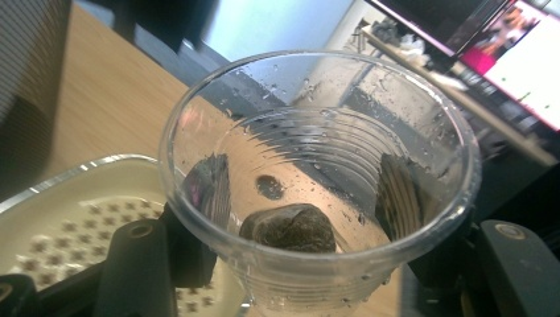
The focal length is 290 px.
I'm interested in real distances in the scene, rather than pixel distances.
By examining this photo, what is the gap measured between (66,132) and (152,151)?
0.321ft

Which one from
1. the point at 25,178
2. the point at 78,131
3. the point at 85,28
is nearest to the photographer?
the point at 25,178

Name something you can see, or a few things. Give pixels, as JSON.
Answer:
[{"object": "clear plastic cup", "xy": [317, 178]}]

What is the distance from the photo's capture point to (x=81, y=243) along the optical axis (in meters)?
0.17

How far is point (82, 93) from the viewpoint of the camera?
39.7 centimetres

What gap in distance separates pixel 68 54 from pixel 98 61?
1.55 inches

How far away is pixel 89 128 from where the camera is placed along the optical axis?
0.36 meters

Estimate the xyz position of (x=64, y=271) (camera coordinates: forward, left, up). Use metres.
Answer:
(0.162, 0.123, -0.064)

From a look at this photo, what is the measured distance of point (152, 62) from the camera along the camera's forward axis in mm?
526

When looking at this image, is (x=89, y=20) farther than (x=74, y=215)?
Yes

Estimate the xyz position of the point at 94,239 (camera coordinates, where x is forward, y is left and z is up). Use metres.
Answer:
(0.180, 0.117, -0.052)

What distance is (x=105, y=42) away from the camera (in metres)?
0.50

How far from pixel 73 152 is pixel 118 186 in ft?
0.58

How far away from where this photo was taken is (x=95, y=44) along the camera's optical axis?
48.4cm

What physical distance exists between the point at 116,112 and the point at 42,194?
268mm

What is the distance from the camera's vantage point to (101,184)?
0.20m

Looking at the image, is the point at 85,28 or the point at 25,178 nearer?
the point at 25,178

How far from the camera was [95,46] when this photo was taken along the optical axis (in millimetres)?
479
